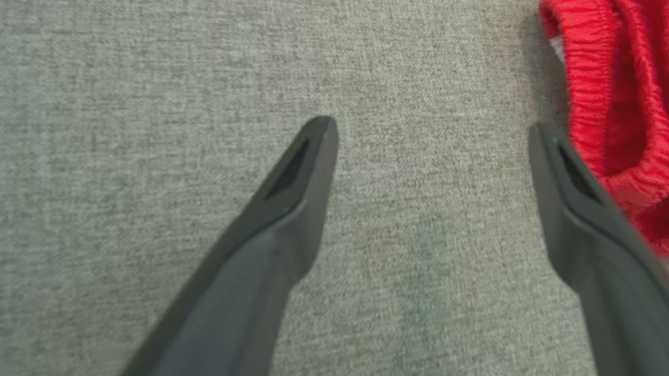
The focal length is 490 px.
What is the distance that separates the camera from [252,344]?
0.07 meters

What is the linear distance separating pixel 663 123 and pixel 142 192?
0.14 metres

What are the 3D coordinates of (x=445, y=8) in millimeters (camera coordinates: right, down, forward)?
(35, -58, 151)

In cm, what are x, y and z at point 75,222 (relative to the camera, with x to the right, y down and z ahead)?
(-5.4, 0.7, 11.5)

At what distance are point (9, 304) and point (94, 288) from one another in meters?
0.01

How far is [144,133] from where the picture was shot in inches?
4.77

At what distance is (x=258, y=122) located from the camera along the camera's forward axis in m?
0.13

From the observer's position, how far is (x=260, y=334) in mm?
77

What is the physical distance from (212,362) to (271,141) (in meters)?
0.07

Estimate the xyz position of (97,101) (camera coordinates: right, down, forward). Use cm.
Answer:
(-5.4, -2.0, 12.0)

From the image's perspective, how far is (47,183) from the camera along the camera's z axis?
114 mm

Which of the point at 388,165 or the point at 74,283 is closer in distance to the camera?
the point at 74,283

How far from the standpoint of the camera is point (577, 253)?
0.08 metres

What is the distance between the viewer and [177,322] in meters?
0.07

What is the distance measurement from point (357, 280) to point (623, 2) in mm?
119

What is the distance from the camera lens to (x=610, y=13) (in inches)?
5.55

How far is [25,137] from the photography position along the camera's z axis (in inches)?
4.53

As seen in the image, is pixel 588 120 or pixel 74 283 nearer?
pixel 74 283

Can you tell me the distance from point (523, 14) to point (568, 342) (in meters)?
0.11
